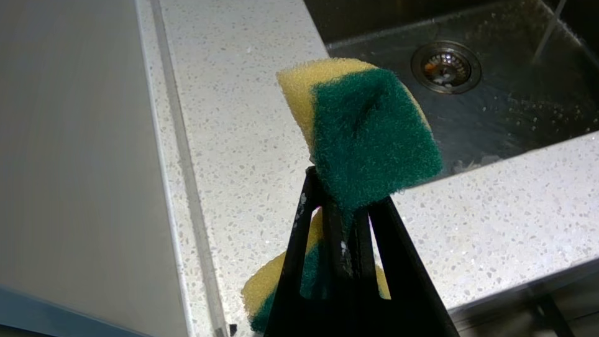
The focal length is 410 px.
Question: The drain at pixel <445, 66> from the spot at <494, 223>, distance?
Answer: roughly 44.3 centimetres

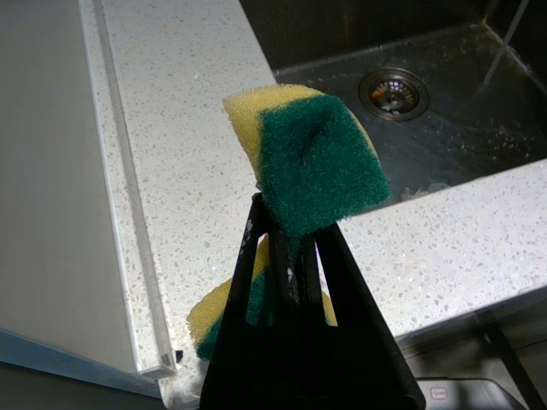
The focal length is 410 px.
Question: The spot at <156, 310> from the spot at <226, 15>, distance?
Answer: roughly 34.4 centimetres

